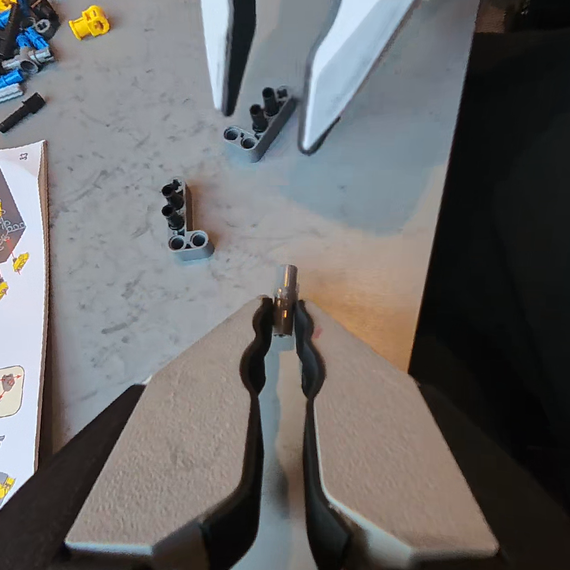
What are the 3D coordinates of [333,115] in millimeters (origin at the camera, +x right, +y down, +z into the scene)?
(15, -50, 146)

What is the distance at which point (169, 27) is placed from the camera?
0.700 ft

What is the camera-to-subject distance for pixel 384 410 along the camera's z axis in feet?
0.280

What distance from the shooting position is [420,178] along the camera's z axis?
0.168m

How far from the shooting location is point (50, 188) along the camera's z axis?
0.190 m

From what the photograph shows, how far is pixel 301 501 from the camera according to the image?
0.428ft

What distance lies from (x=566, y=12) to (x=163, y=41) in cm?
75.3

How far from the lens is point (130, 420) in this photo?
0.271 feet

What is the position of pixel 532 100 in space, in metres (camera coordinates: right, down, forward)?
(0.146, -0.104, 0.276)

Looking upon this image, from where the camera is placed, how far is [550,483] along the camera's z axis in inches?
9.30

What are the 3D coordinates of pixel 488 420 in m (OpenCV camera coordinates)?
(0.134, 0.093, 0.278)

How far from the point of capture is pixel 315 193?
17.2 centimetres

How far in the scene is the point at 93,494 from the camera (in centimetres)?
6.7
